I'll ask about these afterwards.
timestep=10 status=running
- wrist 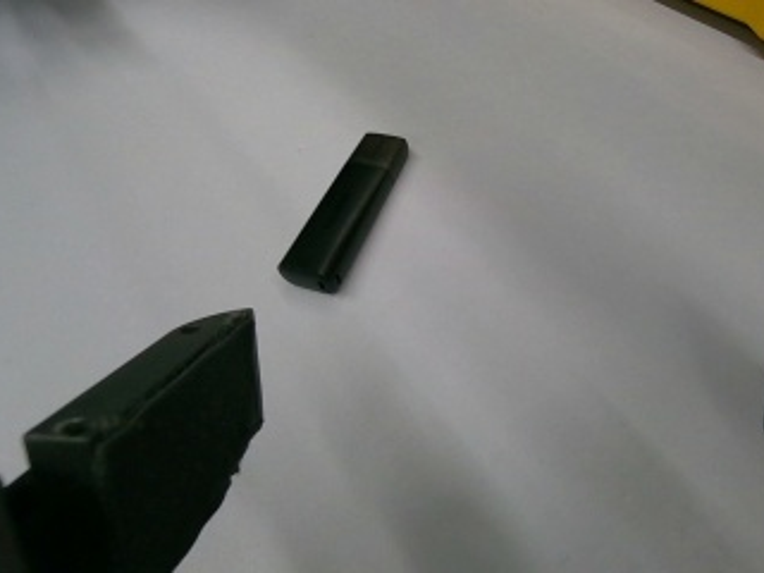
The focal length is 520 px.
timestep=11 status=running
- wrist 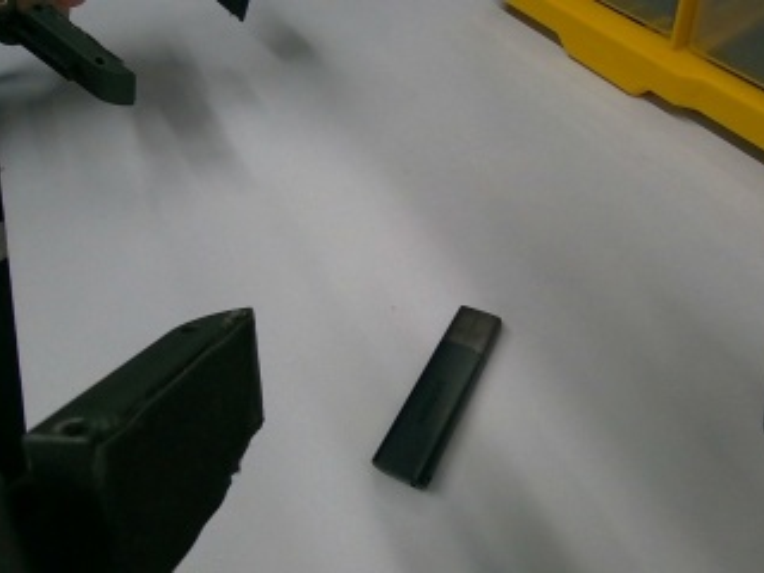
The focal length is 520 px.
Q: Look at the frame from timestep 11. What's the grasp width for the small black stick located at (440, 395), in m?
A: 0.016 meters
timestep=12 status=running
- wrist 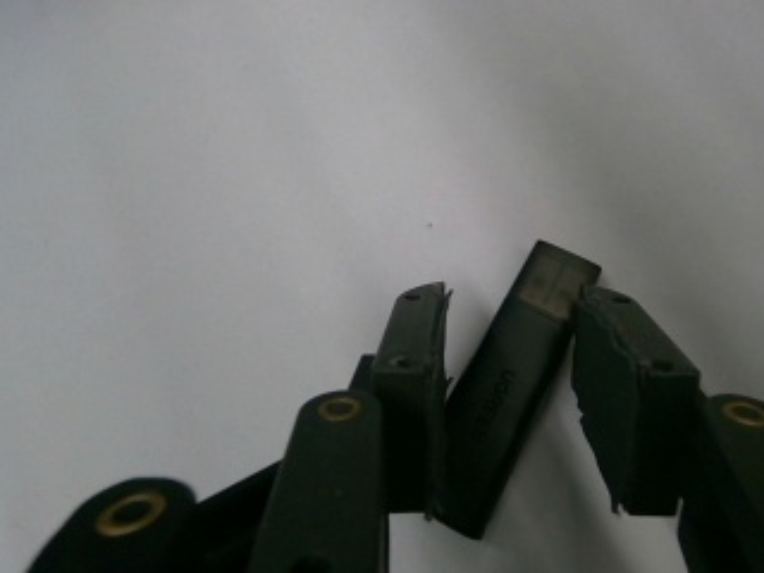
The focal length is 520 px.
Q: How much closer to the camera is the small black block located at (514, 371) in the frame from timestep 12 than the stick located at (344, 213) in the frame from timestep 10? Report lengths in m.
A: 0.054 meters
